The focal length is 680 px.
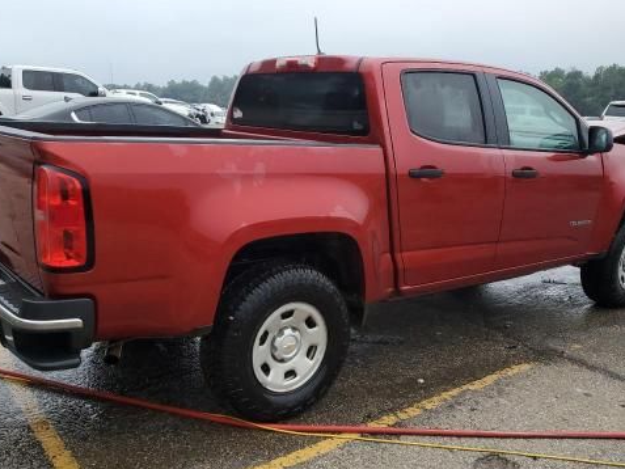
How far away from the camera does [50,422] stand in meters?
3.30

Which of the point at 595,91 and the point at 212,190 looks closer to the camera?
the point at 212,190

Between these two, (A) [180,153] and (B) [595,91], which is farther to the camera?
(B) [595,91]

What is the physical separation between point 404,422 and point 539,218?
182 cm

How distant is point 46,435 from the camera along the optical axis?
3163mm

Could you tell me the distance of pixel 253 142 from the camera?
302 centimetres

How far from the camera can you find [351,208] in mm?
3345

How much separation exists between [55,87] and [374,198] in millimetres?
14561

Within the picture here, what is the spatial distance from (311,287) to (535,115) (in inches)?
86.9

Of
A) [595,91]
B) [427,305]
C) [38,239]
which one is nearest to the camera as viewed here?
[38,239]

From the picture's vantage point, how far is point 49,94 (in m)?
16.0

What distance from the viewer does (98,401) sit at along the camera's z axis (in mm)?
3543

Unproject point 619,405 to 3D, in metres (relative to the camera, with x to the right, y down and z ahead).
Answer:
(1.67, 0.93, 3.63)

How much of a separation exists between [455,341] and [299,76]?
2.05 metres

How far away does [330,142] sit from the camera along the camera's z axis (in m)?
3.81

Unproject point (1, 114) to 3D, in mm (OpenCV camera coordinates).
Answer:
(-7168, -2762, 15770)

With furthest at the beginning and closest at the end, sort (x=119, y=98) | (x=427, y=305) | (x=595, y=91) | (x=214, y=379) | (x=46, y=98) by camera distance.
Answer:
(x=595, y=91) → (x=46, y=98) → (x=119, y=98) → (x=427, y=305) → (x=214, y=379)

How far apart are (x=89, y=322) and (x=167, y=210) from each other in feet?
1.77

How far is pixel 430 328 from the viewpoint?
4.87 meters

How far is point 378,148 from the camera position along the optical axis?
3.52m

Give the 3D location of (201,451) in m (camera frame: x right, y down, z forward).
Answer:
(-0.51, 0.99, 3.04)

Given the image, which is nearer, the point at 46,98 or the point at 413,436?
the point at 413,436

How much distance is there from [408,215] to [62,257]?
182cm
